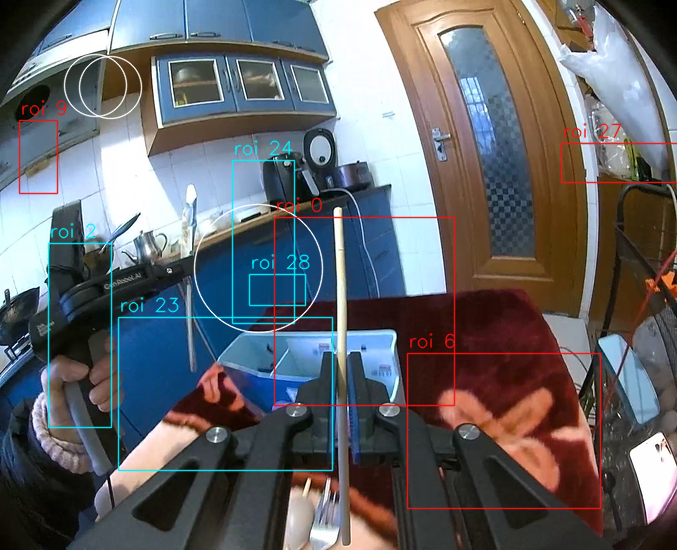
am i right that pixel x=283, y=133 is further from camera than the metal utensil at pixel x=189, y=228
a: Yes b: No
a
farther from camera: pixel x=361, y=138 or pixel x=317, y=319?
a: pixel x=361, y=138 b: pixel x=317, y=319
a
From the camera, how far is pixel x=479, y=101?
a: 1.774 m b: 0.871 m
b
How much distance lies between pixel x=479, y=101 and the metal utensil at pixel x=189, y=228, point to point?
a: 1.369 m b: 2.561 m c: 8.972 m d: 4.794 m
a
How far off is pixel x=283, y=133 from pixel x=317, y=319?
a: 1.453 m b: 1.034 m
a
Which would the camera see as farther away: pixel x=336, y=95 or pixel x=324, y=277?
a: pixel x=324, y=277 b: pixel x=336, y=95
b
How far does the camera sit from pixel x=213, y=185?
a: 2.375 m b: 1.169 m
b
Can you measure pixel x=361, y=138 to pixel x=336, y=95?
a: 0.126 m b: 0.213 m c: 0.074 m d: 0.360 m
d
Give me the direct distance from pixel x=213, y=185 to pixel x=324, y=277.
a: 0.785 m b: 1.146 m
a
